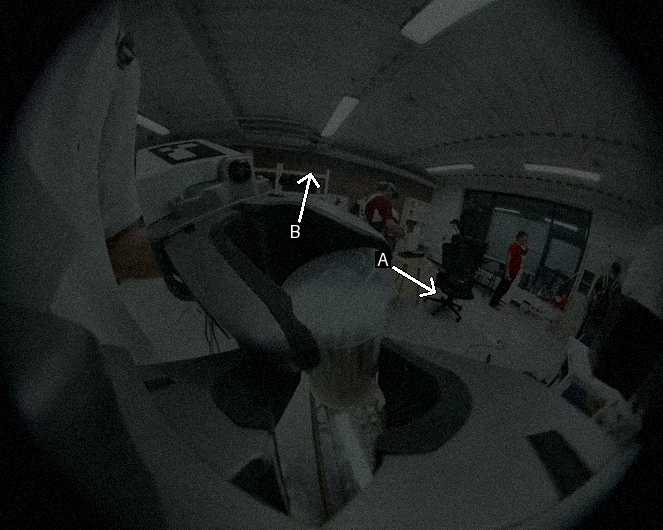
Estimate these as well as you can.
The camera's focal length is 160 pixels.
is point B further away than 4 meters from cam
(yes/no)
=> No.
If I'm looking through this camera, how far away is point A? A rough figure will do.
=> Approx. 2.6 meters.
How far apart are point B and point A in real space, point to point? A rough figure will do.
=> Approx. 3.4 meters.
